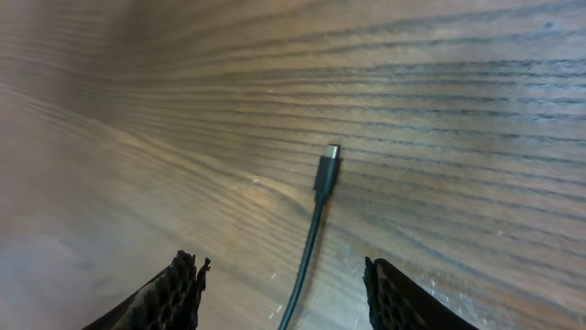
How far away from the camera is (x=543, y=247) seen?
12.6 cm

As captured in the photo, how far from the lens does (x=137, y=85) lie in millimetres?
247

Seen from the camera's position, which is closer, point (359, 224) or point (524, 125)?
point (524, 125)

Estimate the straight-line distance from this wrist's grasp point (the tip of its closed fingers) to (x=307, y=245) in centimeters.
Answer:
8.7

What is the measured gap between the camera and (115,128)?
0.27 metres

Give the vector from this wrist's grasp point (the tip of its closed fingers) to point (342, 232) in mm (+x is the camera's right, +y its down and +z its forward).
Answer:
(30, 5, 76)

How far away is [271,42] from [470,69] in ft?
0.35

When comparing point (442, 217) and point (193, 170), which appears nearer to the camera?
point (442, 217)

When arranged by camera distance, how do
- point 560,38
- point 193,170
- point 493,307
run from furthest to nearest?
1. point 193,170
2. point 493,307
3. point 560,38

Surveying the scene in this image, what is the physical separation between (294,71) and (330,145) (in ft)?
0.16

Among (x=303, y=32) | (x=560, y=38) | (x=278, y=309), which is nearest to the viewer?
(x=560, y=38)

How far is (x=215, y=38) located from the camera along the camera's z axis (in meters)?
0.20

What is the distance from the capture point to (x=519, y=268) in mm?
131

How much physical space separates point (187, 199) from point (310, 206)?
107mm

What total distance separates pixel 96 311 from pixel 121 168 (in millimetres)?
180

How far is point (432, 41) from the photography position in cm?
13.8

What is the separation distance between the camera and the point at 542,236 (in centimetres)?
12.6

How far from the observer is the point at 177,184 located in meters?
0.24

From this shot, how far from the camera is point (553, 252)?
12.5cm

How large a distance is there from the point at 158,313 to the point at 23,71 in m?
0.43

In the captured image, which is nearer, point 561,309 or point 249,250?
point 561,309

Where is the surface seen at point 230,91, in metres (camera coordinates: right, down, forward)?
(-0.040, -0.048, 0.200)

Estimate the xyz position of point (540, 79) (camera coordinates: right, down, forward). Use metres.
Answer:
(0.102, -0.034, 0.120)

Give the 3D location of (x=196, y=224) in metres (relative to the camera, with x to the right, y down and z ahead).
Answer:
(-0.073, 0.047, 0.231)

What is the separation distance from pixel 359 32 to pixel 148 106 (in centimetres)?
17.7

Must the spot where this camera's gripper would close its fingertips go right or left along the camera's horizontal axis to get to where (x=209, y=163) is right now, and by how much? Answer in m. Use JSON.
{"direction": "left", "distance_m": 0.059}

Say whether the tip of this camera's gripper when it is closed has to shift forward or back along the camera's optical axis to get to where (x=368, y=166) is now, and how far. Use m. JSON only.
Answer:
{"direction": "forward", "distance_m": 0.065}
